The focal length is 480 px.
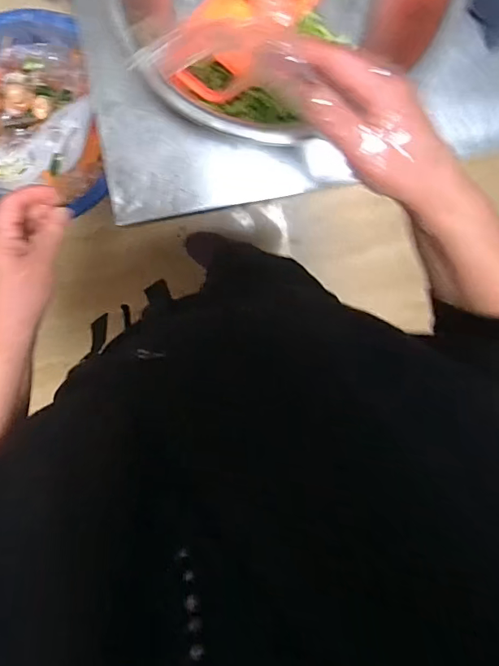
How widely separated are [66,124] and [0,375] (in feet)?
2.190

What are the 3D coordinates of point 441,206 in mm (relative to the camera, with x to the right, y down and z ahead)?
(117, -83, 311)

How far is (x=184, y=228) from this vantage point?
1363 millimetres

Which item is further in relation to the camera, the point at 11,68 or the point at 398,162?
the point at 11,68

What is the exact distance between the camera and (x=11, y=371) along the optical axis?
0.380 m

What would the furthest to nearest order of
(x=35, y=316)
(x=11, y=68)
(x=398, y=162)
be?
(x=11, y=68), (x=35, y=316), (x=398, y=162)

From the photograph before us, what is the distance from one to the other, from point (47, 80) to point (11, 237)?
0.706 meters

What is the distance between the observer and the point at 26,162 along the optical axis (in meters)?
0.894

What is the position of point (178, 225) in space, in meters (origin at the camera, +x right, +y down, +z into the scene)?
(-0.213, -0.324, 1.358)

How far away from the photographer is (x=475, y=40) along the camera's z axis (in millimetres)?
522

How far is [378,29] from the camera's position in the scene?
0.474 meters

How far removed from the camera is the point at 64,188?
3.038 feet

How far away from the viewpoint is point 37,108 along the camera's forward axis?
0.853 m

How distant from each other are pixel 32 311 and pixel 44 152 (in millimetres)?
655

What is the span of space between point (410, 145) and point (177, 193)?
1.097 ft

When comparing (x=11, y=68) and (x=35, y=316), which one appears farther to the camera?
(x=11, y=68)

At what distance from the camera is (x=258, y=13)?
467mm

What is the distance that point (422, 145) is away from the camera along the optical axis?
279 millimetres

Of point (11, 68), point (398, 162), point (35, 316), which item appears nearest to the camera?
point (398, 162)

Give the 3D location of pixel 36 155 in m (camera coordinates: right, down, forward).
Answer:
(-0.444, -0.367, 0.885)

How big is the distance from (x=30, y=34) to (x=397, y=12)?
0.738 meters

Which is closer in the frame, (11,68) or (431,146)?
(431,146)
